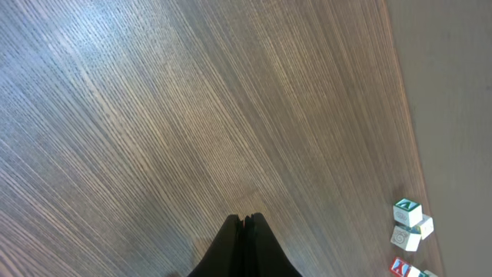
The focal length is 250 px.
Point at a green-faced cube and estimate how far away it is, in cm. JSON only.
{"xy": [407, 211], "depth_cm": 39.5}
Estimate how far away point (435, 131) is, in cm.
38.3
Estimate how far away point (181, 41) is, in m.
0.243
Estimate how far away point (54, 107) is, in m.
0.210
